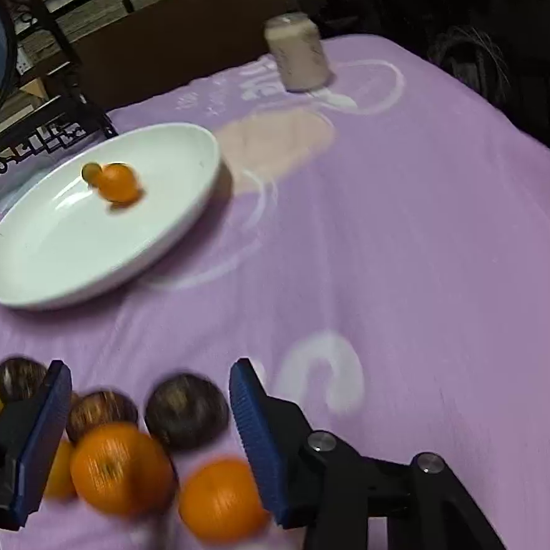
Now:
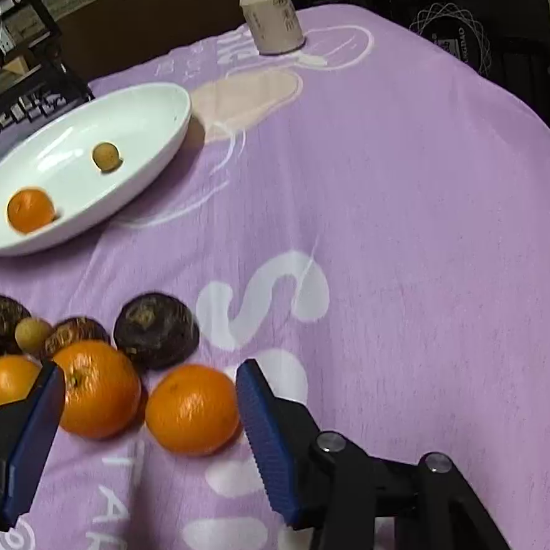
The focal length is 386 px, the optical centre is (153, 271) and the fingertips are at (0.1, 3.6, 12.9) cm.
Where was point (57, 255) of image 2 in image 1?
[80, 312]
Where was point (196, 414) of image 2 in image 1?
[228, 505]
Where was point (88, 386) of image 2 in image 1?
[118, 471]
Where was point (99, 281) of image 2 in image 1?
[125, 348]
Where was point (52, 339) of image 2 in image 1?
[78, 412]
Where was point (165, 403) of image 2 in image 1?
[197, 493]
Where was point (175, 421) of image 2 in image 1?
[206, 510]
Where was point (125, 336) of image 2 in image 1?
[157, 420]
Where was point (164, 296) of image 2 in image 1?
[196, 379]
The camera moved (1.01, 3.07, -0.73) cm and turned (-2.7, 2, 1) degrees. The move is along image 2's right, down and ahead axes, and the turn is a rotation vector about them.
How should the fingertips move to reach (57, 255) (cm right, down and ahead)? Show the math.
In image 1: (80, 312)
Lens distortion: small
With the camera's turn undone = (80, 312) rotated by (2.7, -2, -1) degrees = (67, 295)
Parallax in y = 295 - 255 = 40 px
Pixels from centre = 295 - 271 = 24 px
Depth = (focal length * move down - pixels from centre * move ahead) / parallax = (386 * 3.07 - 24 * (-0.73)) / 40 = (1185.02 - (-17.52)) / 40 = 1202.54 / 40 = 30.1 cm
Right of the camera ≈ -7.6 cm
Down from the camera ≈ -1.4 cm
Offset = (right, down, depth) - fingertips = (-7.6, -1.4, 30.1) - (0.1, 3.6, 12.9) = (-7.7, -5.0, 17.2) cm
Between the fingers? no
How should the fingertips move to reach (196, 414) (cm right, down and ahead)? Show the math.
In image 1: (228, 505)
Lens distortion: too large to triangulate
Depth ≈ 13.2 cm
Right of the camera ≈ 1.6 cm
Down from the camera ≈ 5.2 cm
Offset = (right, down, depth) - fingertips = (1.6, 5.2, 13.2) - (0.1, 3.6, 12.9) = (1.5, 1.6, 0.3) cm
Between the fingers? maybe
